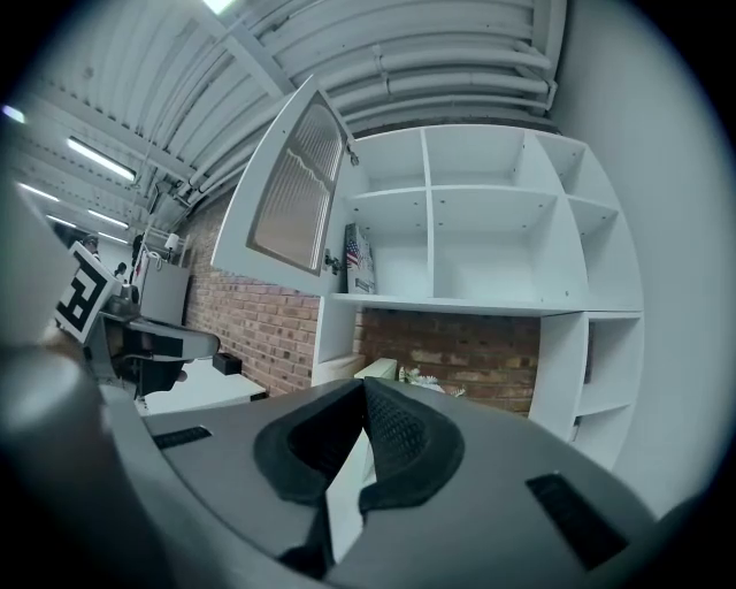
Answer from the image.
Measured from the camera, the spot at pixel (438, 369) sits behind the spot at pixel (275, 243) by 29.8 cm.
From where the picture was taken, the door @ (288, 190) is about 32.3 cm away.
In this photo, of the spot at pixel (314, 159) and the spot at pixel (247, 305), the one closer to the camera is the spot at pixel (314, 159).
Comparing how far the spot at pixel (316, 299) and the spot at pixel (506, 301) are from the camera, the farther is the spot at pixel (316, 299).
